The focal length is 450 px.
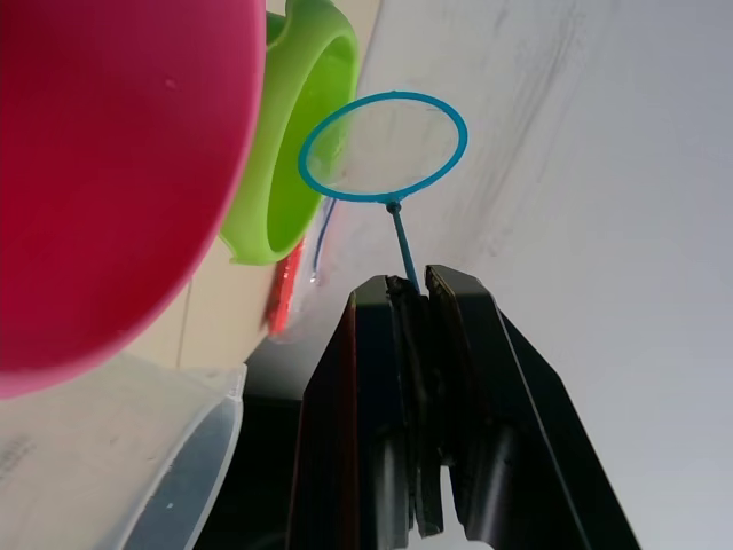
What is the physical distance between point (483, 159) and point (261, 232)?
1.773ft

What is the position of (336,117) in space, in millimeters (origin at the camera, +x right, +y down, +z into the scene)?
(-13, -67, 194)

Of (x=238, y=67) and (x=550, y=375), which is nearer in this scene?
(x=550, y=375)

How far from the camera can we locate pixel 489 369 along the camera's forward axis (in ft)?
0.20

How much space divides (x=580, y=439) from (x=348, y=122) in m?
0.17

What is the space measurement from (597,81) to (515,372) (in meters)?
0.64

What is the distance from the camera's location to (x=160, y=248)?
118 millimetres

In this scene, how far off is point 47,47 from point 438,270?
116mm

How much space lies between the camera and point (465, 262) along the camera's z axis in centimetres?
71.9

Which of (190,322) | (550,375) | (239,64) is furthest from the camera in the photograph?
(190,322)

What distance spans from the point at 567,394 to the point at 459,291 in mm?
22

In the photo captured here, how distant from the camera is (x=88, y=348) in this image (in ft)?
0.31

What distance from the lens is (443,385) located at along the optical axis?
67 mm

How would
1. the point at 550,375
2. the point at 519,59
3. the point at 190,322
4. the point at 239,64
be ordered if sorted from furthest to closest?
the point at 519,59, the point at 190,322, the point at 239,64, the point at 550,375

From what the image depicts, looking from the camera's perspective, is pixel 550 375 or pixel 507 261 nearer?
pixel 550 375

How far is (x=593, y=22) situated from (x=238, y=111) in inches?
23.87

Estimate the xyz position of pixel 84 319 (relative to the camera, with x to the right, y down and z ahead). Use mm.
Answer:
(-64, 11, 101)

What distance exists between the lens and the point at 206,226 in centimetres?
12.2

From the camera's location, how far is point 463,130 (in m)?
0.20

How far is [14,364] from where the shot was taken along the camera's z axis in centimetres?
8.1

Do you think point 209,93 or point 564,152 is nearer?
point 209,93

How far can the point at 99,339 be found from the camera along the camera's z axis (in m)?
0.10

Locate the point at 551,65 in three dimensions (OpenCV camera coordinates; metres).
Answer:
(0.245, -0.271, 0.587)
